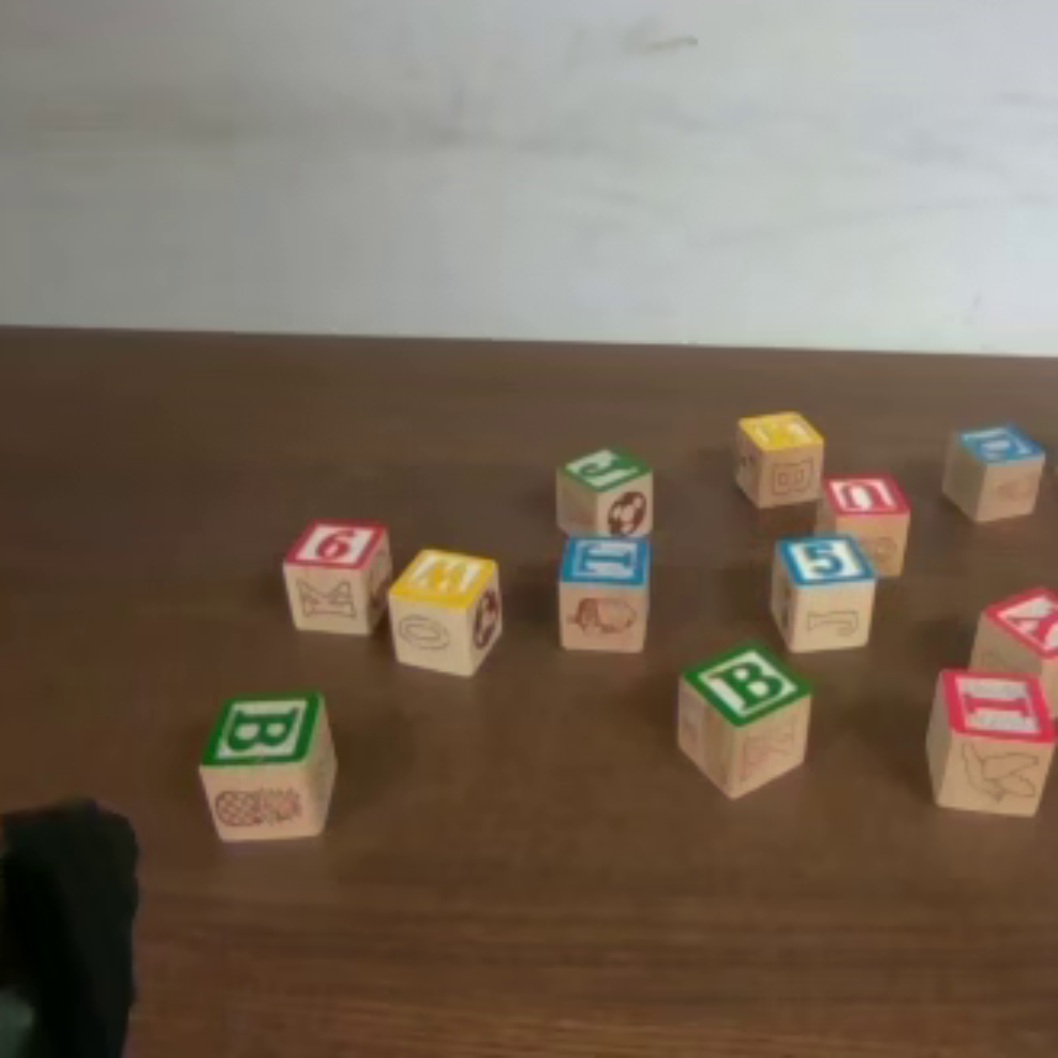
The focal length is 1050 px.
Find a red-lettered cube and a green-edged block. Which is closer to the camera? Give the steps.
Red-lettered cube: at (336, 564), depth ≈ 38.3 cm
Green-edged block: at (265, 731), depth ≈ 30.2 cm
Comparison: 30.2 < 38.3
Closer: green-edged block
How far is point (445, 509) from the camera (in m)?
0.468
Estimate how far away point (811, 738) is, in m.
0.346
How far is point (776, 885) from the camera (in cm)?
29.5
